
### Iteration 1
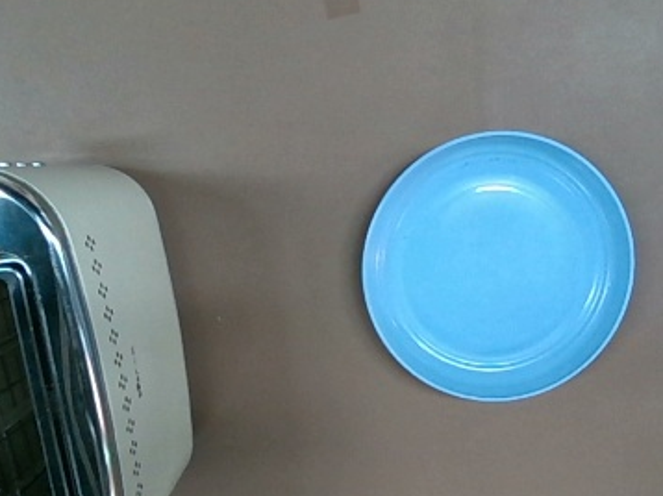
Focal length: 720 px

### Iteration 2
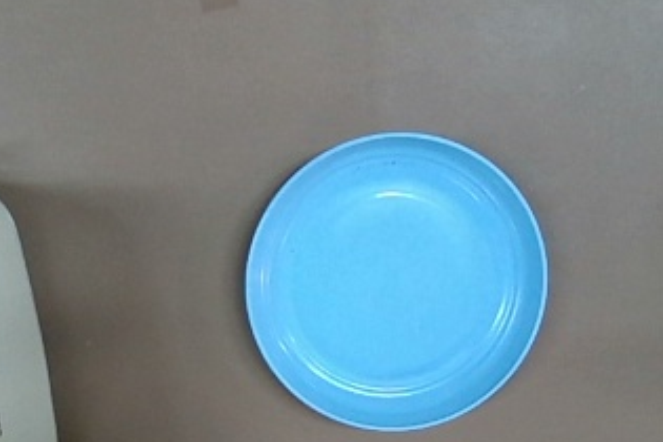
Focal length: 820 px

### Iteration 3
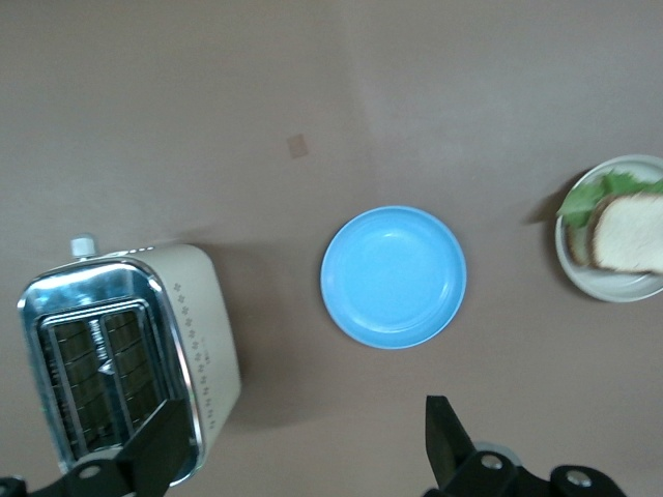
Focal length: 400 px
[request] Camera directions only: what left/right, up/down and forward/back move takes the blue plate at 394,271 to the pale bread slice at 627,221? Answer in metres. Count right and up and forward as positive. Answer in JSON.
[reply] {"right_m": 0.31, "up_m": 0.07, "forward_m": -0.03}
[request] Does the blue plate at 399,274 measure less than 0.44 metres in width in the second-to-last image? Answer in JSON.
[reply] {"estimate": true}
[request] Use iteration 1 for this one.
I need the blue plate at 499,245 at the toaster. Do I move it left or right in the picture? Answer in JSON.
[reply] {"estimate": "left"}
